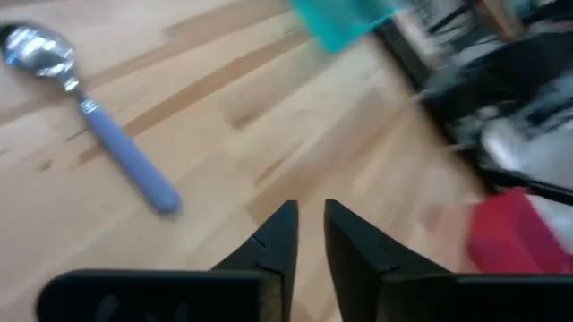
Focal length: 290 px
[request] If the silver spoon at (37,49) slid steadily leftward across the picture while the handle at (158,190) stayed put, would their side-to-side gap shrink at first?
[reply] no
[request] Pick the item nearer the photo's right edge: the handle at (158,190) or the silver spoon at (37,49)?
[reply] the handle
